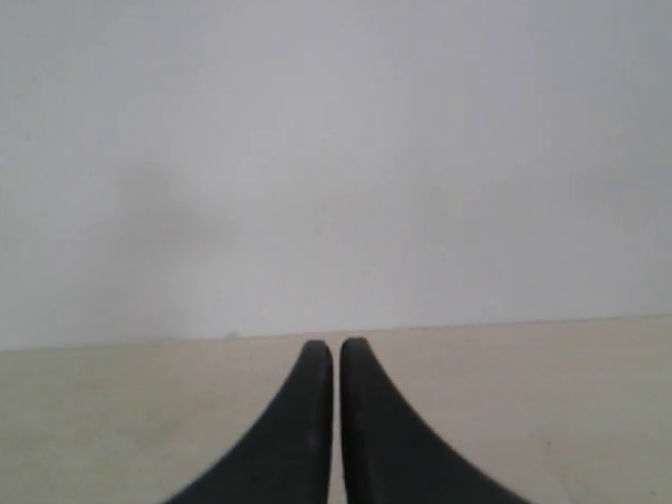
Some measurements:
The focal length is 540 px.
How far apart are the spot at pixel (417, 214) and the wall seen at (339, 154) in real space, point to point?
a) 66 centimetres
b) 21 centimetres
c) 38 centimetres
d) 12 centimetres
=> d
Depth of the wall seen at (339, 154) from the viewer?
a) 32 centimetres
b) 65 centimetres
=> b
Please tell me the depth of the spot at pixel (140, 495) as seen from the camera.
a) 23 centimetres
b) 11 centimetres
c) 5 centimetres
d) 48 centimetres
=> d
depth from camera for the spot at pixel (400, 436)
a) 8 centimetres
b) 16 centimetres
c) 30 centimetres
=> a
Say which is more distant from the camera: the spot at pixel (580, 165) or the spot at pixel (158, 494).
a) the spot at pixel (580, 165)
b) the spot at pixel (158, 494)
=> a
